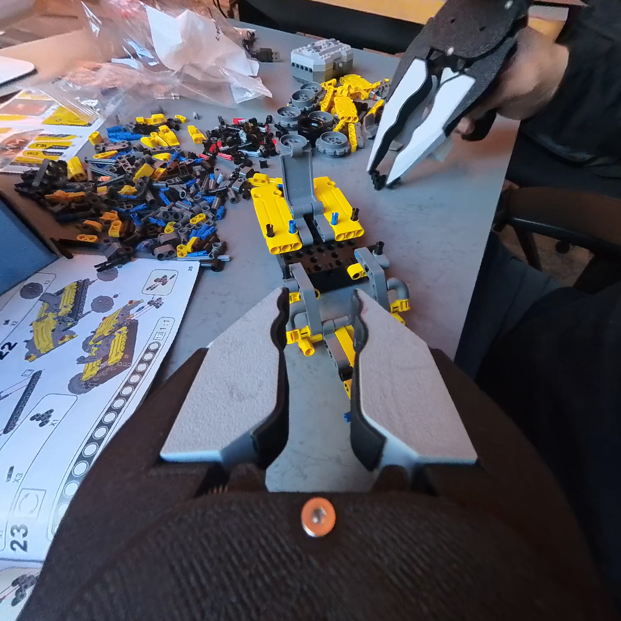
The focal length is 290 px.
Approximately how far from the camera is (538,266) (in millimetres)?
1035

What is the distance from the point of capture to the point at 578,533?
48mm

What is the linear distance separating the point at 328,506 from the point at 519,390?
0.757 feet

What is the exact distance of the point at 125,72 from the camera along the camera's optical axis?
37.7 cm

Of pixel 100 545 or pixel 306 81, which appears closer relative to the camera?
pixel 100 545

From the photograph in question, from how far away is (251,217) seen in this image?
266 mm

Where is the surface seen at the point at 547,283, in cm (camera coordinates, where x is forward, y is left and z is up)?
(32.1, -27.7, 3.1)

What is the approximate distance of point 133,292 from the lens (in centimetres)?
21.3

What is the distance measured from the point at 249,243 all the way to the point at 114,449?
202mm

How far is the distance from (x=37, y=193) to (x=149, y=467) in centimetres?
32.0

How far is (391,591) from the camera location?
0.132 feet

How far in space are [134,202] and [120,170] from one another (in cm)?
5.5

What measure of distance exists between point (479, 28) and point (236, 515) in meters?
0.355

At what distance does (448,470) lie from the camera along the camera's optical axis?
0.059 m

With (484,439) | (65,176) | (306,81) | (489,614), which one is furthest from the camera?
(306,81)

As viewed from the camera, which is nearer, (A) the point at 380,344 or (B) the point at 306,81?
(A) the point at 380,344

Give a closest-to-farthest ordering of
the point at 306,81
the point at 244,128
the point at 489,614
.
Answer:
the point at 489,614
the point at 244,128
the point at 306,81

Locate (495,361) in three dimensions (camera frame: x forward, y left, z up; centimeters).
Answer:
(25.9, -17.5, -4.8)

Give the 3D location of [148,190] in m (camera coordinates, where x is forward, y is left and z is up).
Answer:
(0.273, 0.147, 0.110)

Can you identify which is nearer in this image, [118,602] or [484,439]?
[118,602]

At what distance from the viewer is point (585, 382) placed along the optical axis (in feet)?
0.571

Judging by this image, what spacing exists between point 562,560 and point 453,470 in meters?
0.020

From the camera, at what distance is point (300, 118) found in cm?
35.7
